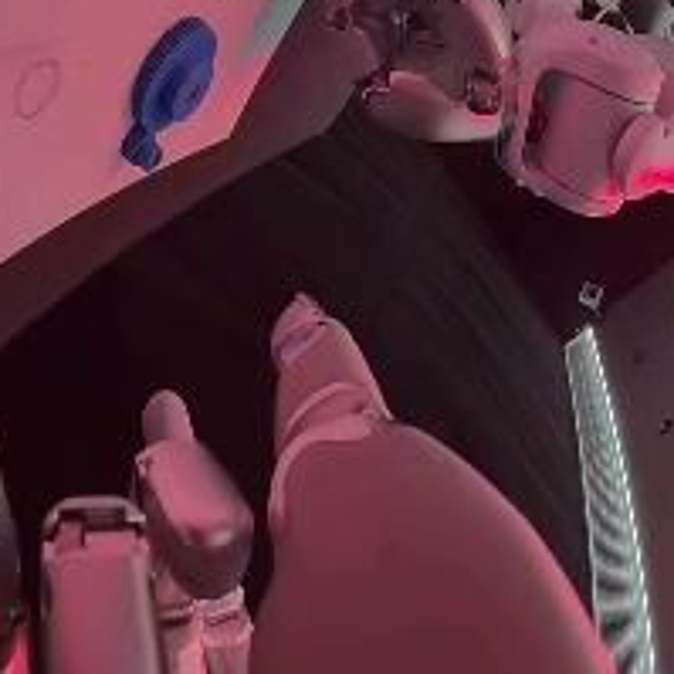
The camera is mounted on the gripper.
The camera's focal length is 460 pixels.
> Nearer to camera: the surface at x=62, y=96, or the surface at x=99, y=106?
surface at x=62, y=96
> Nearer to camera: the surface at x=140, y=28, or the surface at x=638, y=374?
surface at x=140, y=28
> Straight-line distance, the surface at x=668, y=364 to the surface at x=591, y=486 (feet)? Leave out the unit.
2.0
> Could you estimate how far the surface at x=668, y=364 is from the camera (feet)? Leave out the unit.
6.1
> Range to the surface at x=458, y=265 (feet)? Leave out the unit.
6.1
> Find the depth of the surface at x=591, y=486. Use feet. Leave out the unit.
5.8
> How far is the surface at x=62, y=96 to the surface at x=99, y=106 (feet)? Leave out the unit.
0.1
